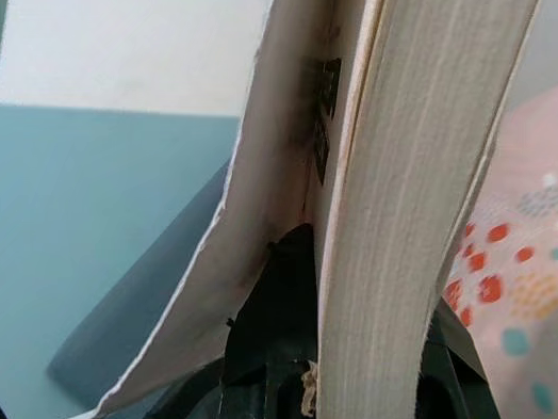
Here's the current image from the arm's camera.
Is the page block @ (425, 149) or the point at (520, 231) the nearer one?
the page block @ (425, 149)
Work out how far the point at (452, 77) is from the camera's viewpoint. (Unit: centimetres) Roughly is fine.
roughly 5 cm
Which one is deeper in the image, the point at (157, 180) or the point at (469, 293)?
the point at (157, 180)
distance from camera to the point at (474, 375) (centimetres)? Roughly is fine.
roughly 7 cm
